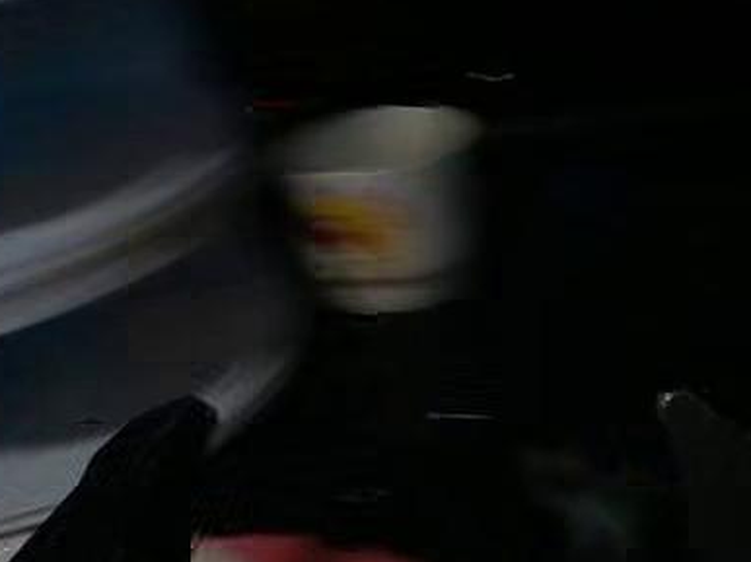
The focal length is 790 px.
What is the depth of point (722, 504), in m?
0.090
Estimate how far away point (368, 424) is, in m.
0.330
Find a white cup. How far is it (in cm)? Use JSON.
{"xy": [380, 181], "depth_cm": 36.1}
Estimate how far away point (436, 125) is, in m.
0.402
